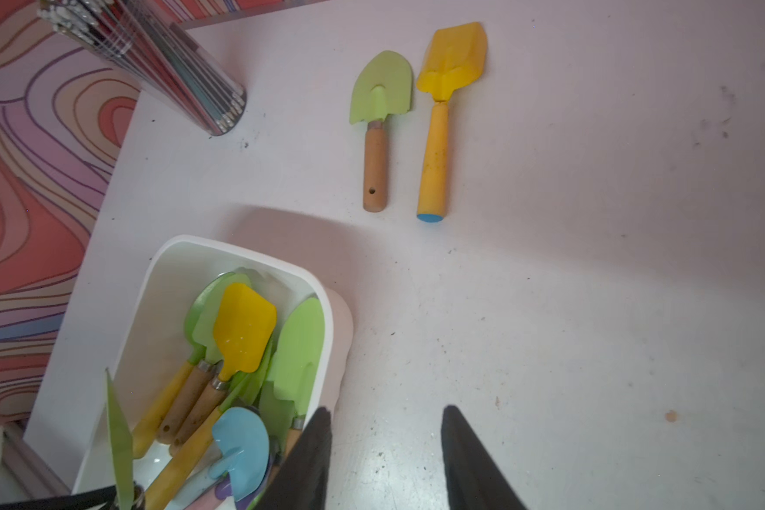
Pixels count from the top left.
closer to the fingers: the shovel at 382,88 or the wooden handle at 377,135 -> The wooden handle.
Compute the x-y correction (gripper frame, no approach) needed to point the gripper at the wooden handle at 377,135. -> Left: 1.0 cm / up: 5.8 cm.
